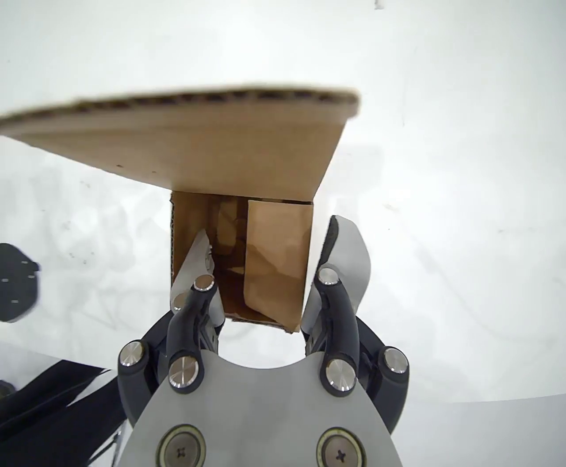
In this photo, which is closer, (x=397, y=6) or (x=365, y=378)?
(x=365, y=378)

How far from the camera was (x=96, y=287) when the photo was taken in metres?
0.256

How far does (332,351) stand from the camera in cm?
6.2

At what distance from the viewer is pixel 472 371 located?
0.609 ft

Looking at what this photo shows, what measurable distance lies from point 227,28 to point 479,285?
0.321 meters

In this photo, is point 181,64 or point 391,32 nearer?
point 391,32

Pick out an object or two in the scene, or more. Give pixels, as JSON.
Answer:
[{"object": "carton", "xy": [248, 151]}]

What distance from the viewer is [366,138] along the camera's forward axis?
174 millimetres

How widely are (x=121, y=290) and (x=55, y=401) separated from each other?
0.799m

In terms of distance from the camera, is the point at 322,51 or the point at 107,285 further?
the point at 107,285

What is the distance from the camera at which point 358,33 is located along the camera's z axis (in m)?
0.161

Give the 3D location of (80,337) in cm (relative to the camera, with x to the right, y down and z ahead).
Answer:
(-25.3, 14.6, 27.5)

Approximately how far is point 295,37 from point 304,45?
1.1 centimetres

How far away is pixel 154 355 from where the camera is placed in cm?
7.3

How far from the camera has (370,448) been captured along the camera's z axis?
0.045 metres

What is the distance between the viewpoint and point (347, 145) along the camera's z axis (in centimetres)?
17.8

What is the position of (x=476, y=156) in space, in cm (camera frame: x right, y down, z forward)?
(17.0, -5.9, 15.9)

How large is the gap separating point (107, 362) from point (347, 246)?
35.2 centimetres
